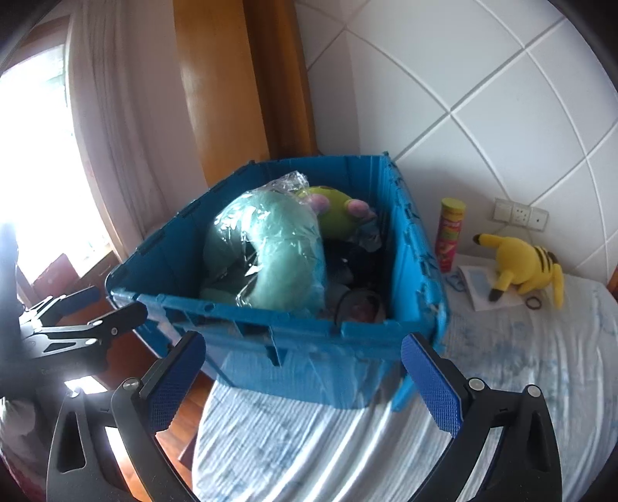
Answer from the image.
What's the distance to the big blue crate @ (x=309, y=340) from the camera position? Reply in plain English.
Close to 17.9 cm.
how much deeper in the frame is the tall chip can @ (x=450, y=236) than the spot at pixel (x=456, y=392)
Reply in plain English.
The tall chip can @ (x=450, y=236) sits 47.5 cm further back.
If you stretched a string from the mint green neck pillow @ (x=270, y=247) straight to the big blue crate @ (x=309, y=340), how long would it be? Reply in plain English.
It's about 15.5 cm.
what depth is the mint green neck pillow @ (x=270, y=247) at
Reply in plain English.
30.4 cm from the camera.
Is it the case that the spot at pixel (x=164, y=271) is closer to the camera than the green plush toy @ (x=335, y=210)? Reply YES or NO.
YES
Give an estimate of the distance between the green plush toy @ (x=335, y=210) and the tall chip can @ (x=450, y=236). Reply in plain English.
~35.1 cm
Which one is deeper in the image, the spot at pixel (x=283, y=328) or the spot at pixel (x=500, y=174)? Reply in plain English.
The spot at pixel (x=500, y=174) is more distant.
